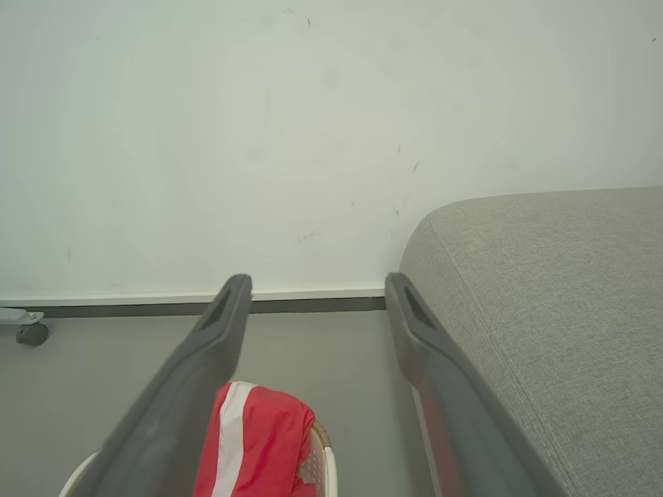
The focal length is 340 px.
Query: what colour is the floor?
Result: grey
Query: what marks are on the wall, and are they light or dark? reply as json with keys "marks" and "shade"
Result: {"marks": "small scuffs and specks", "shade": "dark"}
Query: Which is farther away in this picture, the black caster at x=32, y=335 or the grey seat at x=605, y=310?
Result: The black caster
Query: Compute the norm of the vector from the grey seat at x=605, y=310 to point x=84, y=349.
Result: 96.9 centimetres
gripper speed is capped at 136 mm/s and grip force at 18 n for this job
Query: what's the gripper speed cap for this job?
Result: 136 mm/s
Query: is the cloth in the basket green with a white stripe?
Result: no, it's red with a white stripe
